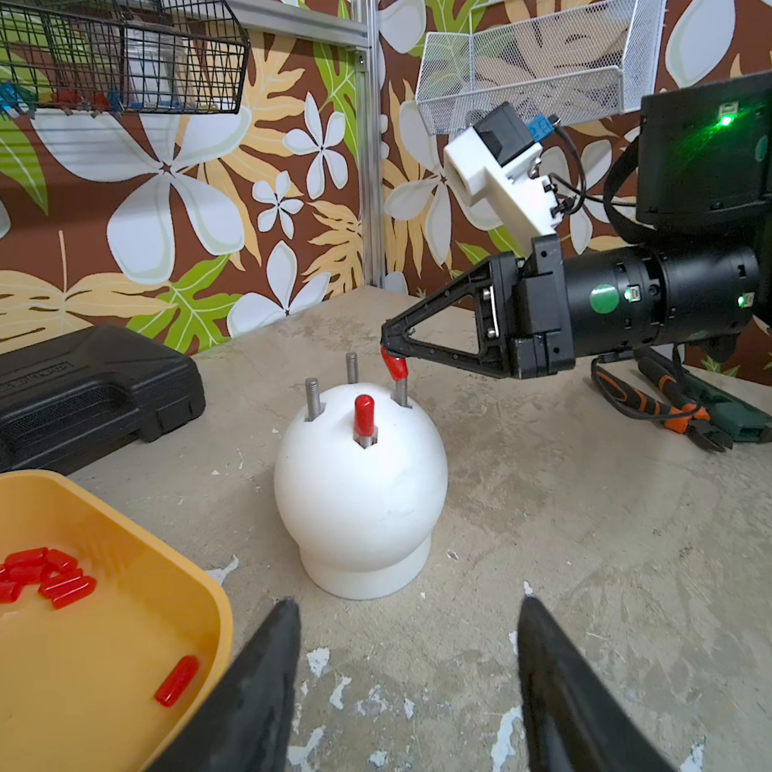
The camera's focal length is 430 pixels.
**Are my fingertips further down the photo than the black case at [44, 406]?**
Yes

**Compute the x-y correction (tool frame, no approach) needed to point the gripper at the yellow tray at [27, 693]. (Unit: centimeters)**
21.1 cm to the left and 16.3 cm down

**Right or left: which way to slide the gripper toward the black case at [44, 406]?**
Left

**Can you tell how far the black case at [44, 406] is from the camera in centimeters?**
37.6 cm

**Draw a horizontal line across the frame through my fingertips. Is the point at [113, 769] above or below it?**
Below

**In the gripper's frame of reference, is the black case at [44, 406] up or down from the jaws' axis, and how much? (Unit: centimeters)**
10.2 cm down

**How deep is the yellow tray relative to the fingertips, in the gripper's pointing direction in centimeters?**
7.6 cm

